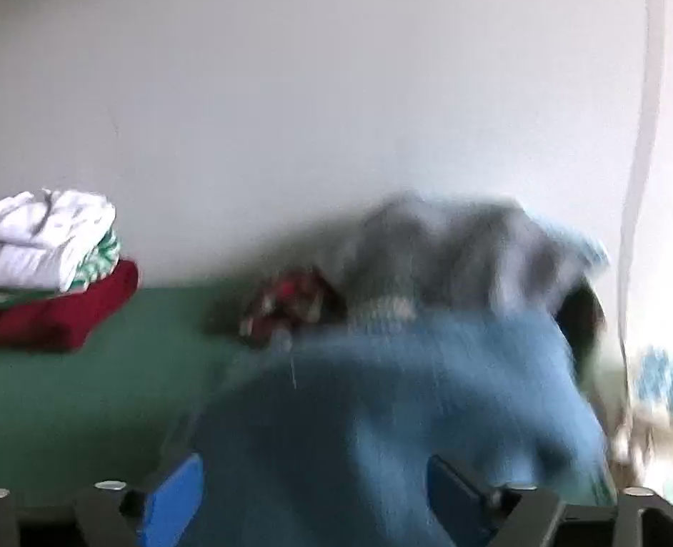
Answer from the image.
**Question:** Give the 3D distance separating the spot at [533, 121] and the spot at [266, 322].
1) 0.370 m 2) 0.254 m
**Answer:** 1

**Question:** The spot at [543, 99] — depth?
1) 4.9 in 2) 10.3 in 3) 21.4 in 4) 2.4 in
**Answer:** 3

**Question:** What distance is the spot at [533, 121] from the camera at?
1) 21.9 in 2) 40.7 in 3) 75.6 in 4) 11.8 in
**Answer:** 1

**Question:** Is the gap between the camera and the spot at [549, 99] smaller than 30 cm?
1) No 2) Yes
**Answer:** 1

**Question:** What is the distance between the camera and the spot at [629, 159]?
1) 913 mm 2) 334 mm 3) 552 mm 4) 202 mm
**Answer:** 3

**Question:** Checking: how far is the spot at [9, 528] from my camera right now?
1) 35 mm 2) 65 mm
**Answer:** 2

